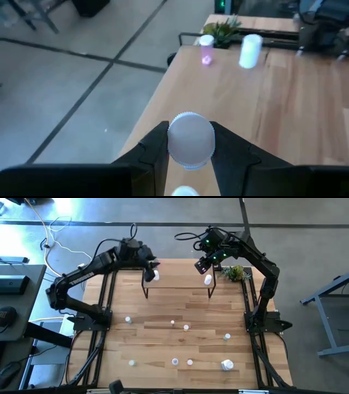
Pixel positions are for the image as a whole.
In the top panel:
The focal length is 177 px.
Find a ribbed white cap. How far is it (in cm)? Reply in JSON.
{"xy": [190, 142], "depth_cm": 8.8}
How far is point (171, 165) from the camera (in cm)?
27.1
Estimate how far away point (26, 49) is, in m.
2.61
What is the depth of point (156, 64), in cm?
192.9
